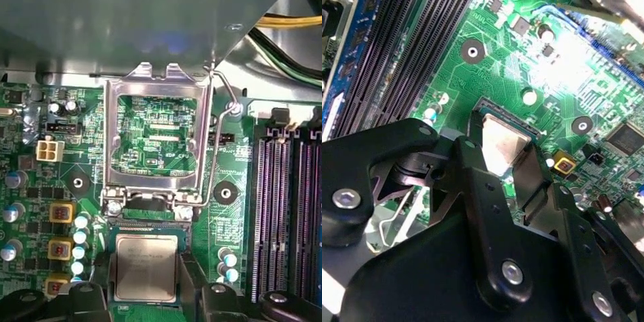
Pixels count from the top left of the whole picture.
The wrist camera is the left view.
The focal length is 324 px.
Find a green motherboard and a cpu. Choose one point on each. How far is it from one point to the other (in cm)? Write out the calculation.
Green motherboard: at (4, 208), depth ≈ 16.3 cm
Cpu: at (145, 267), depth ≈ 15.5 cm
Gap in the image plane ≈ 7.6 cm
Depth gap = 16.3 - 15.5 = 0.8 cm
Straight-line distance = √(gap in the image plane² + depth gap²) = √(7.6² + 0.8²) = 7.6 cm
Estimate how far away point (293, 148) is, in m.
0.161
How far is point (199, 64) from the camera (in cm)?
14.3
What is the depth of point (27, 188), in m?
0.167
